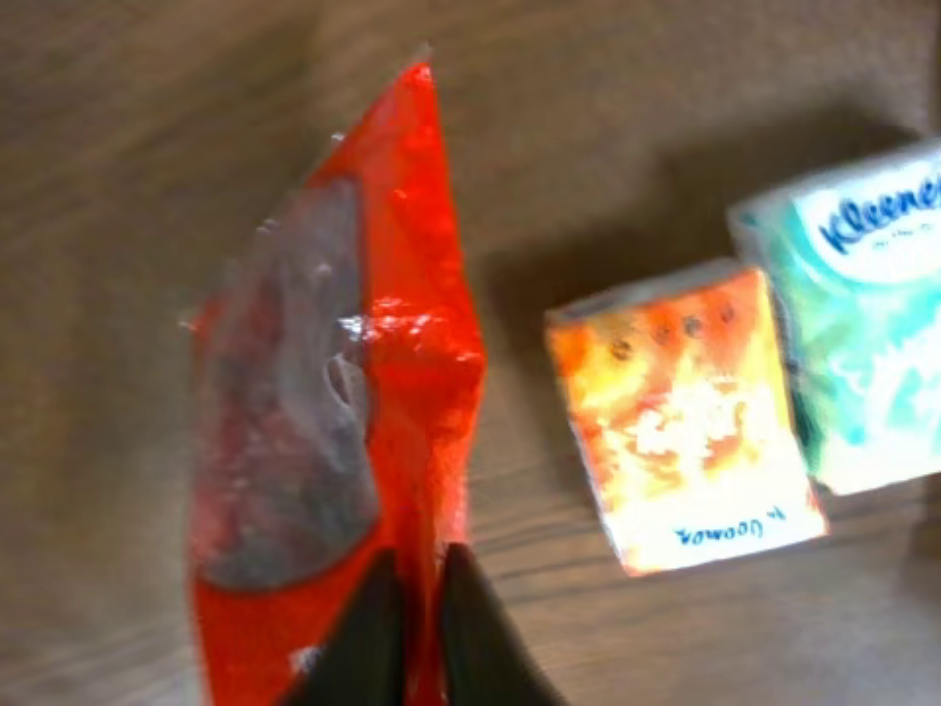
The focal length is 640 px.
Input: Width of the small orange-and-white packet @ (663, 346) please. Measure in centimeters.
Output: 4.9 centimetres
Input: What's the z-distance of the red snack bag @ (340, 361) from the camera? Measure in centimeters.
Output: 14.1 centimetres
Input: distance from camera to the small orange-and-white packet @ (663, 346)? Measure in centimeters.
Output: 15.2 centimetres
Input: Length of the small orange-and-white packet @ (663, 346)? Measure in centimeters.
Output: 7.5 centimetres
